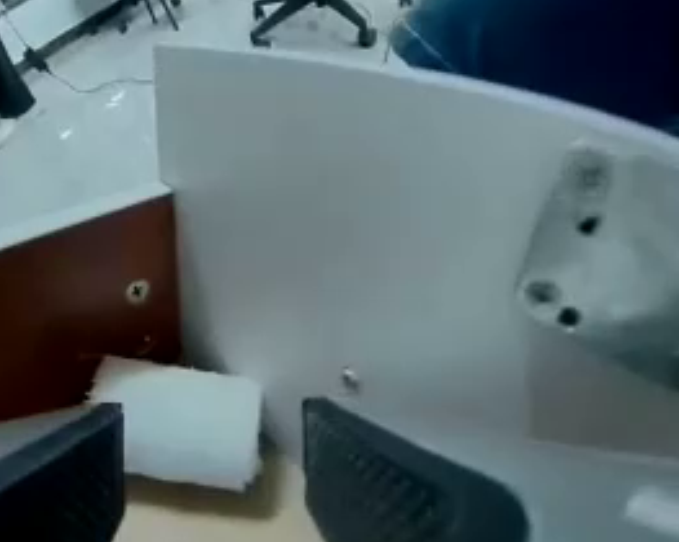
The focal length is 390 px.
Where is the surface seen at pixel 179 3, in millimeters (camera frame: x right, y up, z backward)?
(-850, 1578, -1816)

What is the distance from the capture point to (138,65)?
136.3 centimetres

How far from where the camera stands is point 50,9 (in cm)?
166.6

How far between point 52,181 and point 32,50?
158.9cm

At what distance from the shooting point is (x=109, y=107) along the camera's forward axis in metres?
1.166

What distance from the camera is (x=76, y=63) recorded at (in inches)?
61.53

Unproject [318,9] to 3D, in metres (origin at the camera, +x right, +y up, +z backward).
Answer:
(-0.023, 1.052, -1.394)

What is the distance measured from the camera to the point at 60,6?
5.594ft

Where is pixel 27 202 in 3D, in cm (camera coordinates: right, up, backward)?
(-91.1, 18.1, -89.2)

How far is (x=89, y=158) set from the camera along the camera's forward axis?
98.0 centimetres

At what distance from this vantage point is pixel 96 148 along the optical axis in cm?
100.6

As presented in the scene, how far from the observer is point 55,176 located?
95.0 cm

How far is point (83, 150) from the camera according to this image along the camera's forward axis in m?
1.011
